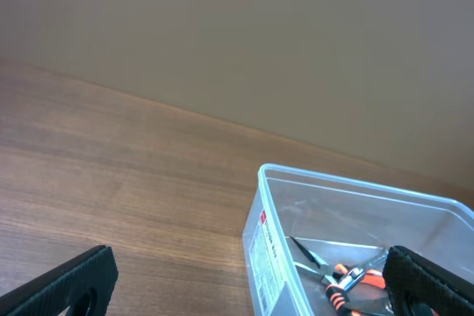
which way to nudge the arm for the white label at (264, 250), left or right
Right
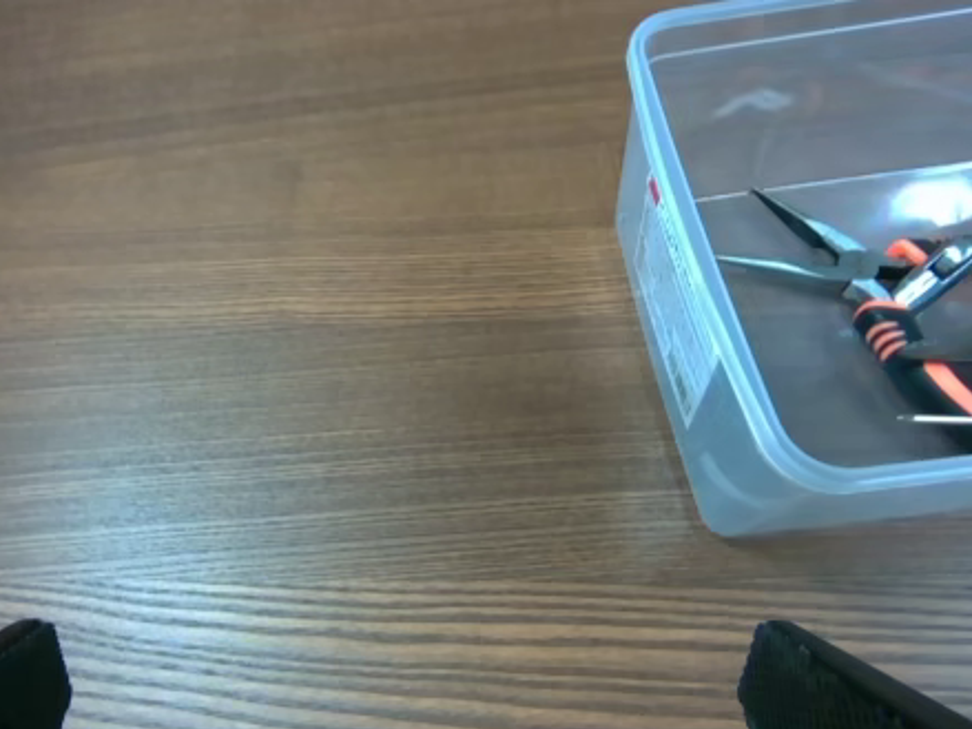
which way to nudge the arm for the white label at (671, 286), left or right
Right
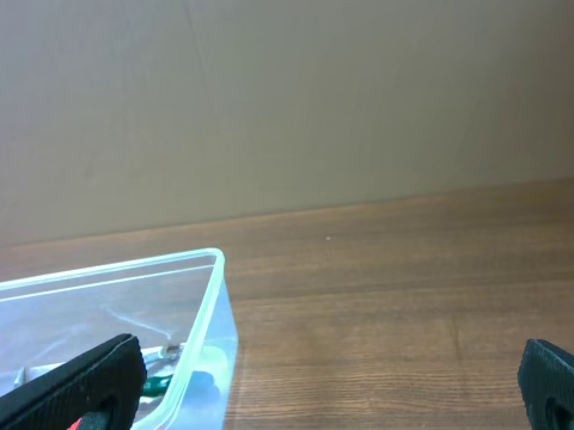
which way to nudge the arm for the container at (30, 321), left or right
Left
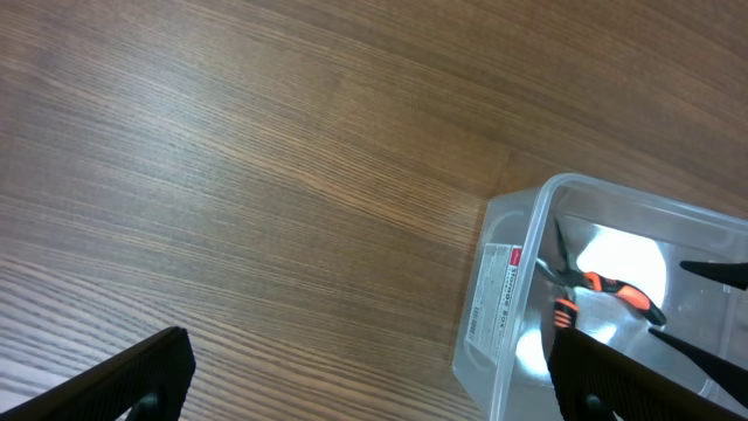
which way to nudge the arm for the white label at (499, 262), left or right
Right
